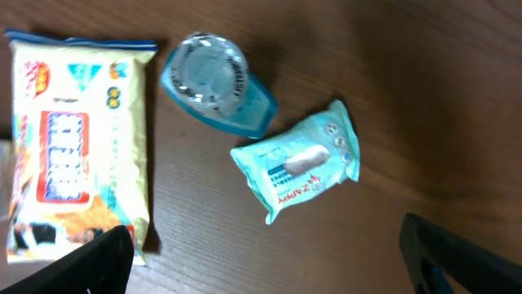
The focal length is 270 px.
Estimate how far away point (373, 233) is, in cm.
29.4
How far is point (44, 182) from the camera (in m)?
0.23
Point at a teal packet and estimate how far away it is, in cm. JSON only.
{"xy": [305, 160], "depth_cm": 25.3}
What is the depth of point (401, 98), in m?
0.29
